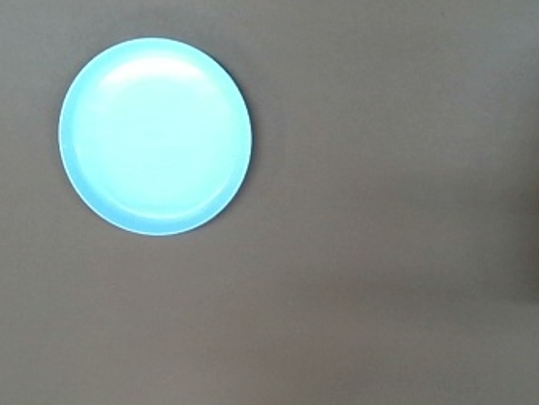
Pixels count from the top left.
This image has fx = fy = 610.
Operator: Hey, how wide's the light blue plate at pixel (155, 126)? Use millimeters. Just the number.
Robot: 185
